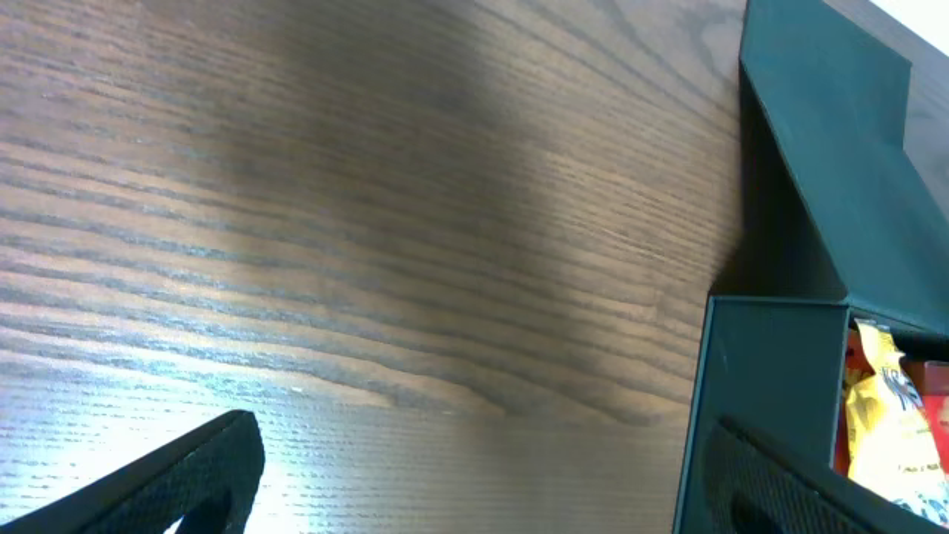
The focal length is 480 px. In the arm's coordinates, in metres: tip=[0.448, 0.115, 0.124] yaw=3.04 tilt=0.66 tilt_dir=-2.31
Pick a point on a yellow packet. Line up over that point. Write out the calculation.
Yellow packet: pixel (894, 457)
Going straight down, the gripper lands at: (352, 356)
Error right in the picture ~ 0.249 m
Error up in the picture ~ -0.051 m
Picture right, in the arm's axes = (cos(yaw), sin(yaw)) = (cos(3.04), sin(3.04)) = (-0.995, 0.101)
Picture up, in the arm's axes = (-sin(yaw), cos(yaw)) = (-0.101, -0.995)
Move = error right * picture right + error up * picture up = 0.249 * (-0.995, 0.101) + (-0.051) * (-0.101, -0.995) = (-0.243, 0.076) m
New position = tip + move = (0.448, 0.115) + (-0.243, 0.076) = (0.205, 0.191) m
Distance to move = sqrt((-0.243)**2 + 0.076**2) = 0.255 m
Lined up before the move (within 0.02 m)? 0.255 >= 0.02, so no
